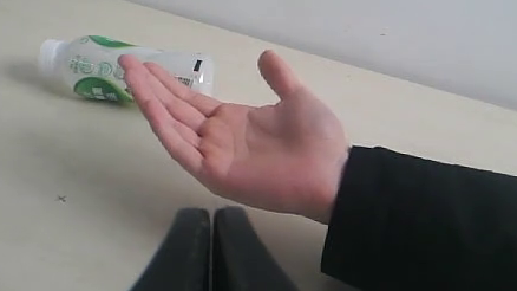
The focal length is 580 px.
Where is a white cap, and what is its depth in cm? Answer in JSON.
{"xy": [51, 46], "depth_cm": 59.2}
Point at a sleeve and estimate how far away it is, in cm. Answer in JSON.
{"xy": [476, 252], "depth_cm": 29.8}
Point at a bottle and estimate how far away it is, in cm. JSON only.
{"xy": [85, 63], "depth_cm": 56.8}
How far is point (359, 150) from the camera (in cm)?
35.4
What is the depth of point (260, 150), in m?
0.367
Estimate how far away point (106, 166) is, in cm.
50.9
